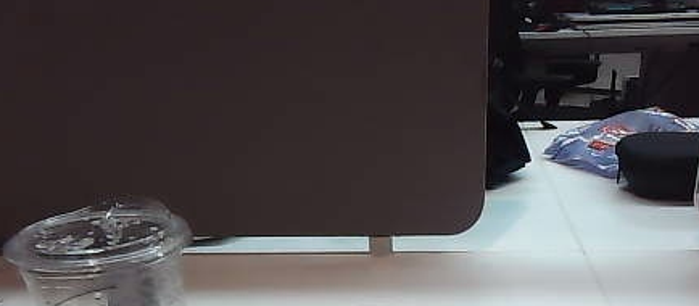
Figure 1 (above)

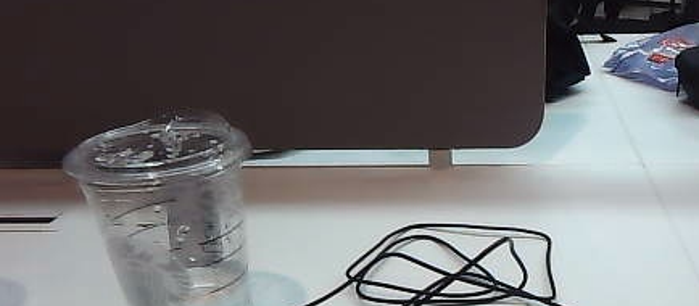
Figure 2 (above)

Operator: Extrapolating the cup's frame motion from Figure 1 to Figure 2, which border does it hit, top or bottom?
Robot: top
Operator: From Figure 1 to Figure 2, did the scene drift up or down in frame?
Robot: up
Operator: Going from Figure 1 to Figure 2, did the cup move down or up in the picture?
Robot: up
